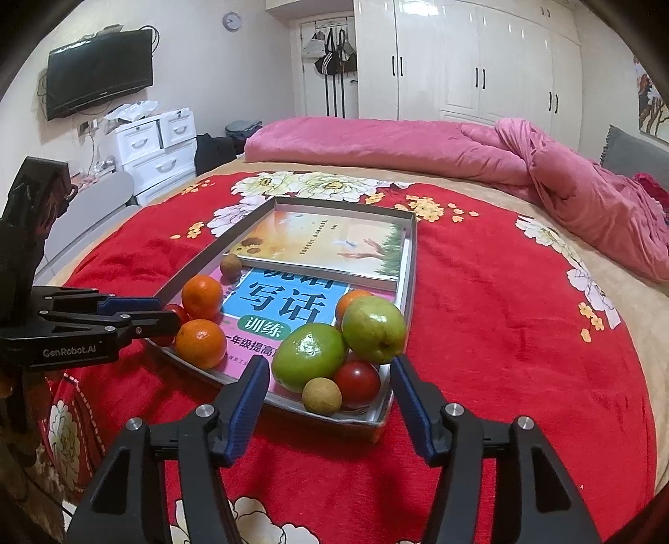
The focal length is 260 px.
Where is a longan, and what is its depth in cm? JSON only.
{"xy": [321, 396], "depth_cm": 13.6}
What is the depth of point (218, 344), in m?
0.173
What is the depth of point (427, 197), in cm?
41.5
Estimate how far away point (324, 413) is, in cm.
13.3
